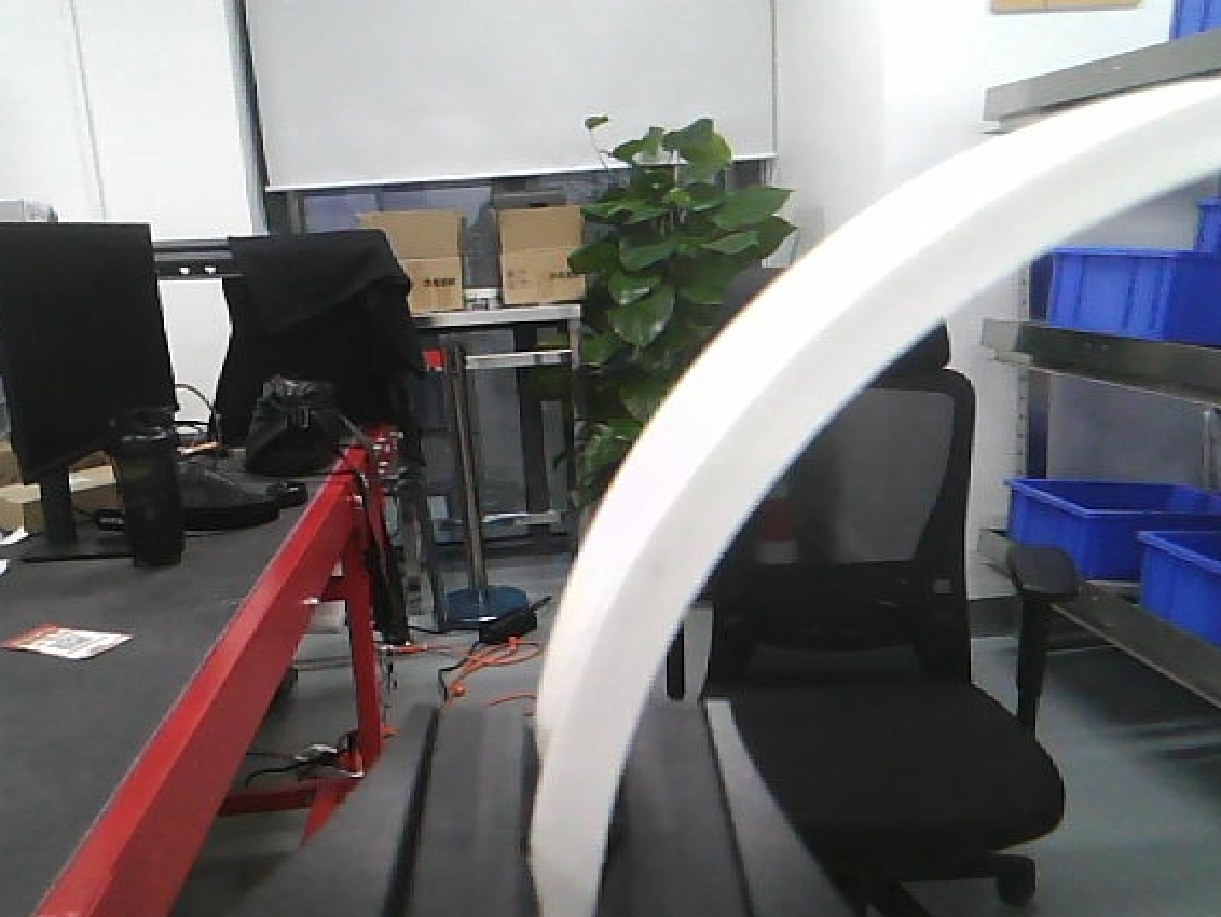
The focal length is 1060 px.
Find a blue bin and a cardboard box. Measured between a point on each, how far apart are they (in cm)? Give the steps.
Blue bin: at (1204, 577), depth ≈ 197.1 cm
Cardboard box: at (538, 236), depth ≈ 312.7 cm
Difference across the image ≈ 152.5 cm
Depth difference = 312.7 - 197.1 = 115.6 cm
Distance = √(difference across the image² + depth difference²) = √(152.5² + 115.6²) = 191.4 cm
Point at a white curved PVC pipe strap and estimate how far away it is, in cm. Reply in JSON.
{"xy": [844, 311], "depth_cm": 8.0}
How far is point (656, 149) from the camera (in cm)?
317.8
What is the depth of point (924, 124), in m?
2.567
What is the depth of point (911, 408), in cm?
178.0
